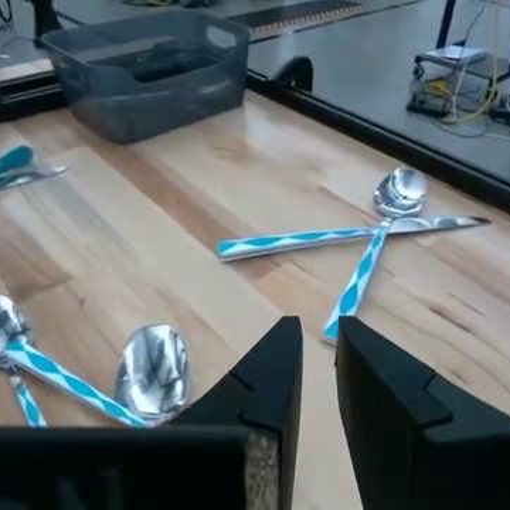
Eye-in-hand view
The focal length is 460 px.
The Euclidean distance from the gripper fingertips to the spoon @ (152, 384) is 16.2 cm.
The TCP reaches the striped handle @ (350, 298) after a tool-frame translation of 3.6 cm right, 7.5 cm down and 17.4 cm forward.
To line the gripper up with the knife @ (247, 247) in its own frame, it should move 3.4 cm left and 5.8 cm down.
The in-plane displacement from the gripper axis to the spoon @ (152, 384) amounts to 7.7 cm left and 9.4 cm down.
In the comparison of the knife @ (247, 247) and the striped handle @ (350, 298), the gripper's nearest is the striped handle.
